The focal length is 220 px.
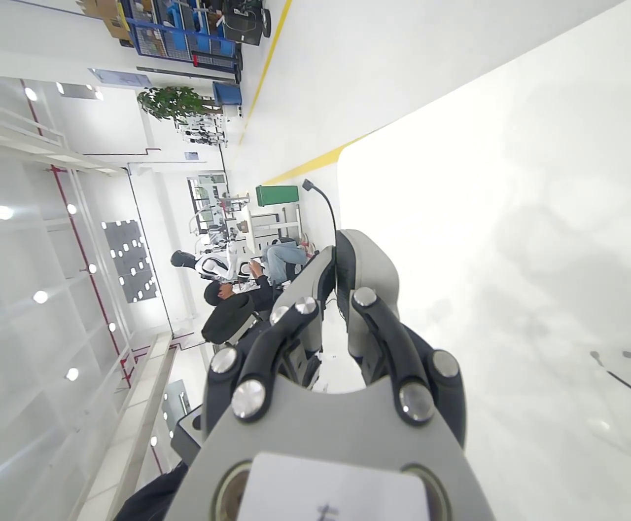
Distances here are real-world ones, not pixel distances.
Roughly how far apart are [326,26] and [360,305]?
7.232 ft

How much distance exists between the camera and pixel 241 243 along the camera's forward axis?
10.951 ft

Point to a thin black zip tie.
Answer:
(334,216)

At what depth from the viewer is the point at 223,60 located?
3.785 meters

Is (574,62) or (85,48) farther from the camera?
(85,48)

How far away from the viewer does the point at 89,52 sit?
3.260 m

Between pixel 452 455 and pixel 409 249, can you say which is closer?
pixel 452 455

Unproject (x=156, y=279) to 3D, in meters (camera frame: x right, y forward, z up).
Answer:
(-4.509, 5.549, -0.916)

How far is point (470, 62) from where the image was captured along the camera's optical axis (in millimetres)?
842

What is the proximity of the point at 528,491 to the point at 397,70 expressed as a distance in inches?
58.49

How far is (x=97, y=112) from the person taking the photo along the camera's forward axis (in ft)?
15.284

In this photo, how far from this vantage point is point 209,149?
18.275 feet

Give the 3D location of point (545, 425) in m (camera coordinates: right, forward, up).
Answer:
(0.214, 0.222, -0.184)

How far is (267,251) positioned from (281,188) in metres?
0.763

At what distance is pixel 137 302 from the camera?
5.465m

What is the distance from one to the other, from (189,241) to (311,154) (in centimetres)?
514.6

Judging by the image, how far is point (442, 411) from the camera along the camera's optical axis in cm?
5.9

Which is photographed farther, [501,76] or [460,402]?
[501,76]
